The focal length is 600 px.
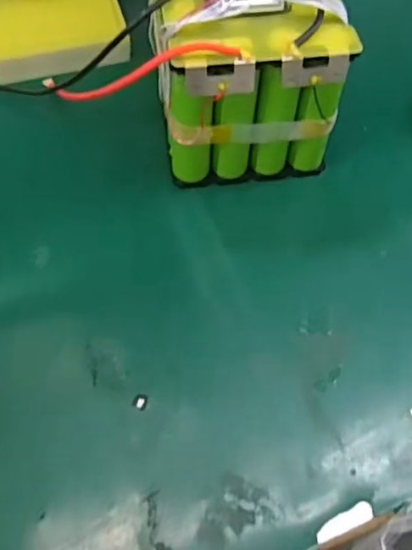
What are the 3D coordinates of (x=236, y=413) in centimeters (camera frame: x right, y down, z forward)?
(2.2, 9.5, 43.6)

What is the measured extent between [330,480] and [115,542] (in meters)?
0.140

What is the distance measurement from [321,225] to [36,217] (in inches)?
9.40

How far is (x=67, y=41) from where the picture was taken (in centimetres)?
57.8

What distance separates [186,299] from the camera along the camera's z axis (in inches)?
18.79

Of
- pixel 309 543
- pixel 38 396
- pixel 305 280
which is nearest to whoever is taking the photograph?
pixel 309 543

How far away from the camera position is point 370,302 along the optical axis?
476 mm

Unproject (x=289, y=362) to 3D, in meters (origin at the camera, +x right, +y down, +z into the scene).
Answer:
(0.062, 0.062, 0.455)

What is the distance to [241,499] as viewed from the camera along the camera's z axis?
0.408 m

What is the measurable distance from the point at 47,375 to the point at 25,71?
1.000 ft

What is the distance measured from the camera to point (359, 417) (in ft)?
1.428

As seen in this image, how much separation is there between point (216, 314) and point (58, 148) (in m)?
0.214

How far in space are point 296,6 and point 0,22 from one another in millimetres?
312

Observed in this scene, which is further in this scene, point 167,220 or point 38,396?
point 167,220

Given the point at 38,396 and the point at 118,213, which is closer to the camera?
the point at 38,396

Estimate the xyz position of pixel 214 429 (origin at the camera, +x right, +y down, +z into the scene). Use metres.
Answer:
(0.007, 0.103, 0.430)

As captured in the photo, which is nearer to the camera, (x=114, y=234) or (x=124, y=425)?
(x=124, y=425)

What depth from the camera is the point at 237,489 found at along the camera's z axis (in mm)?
411

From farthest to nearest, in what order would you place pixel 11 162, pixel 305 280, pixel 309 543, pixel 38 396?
pixel 11 162 → pixel 305 280 → pixel 38 396 → pixel 309 543

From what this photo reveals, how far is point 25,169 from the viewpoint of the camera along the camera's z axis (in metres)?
0.529

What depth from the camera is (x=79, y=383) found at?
0.443 metres

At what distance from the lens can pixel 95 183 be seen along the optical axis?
20.74 inches

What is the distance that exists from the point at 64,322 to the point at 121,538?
0.502 feet
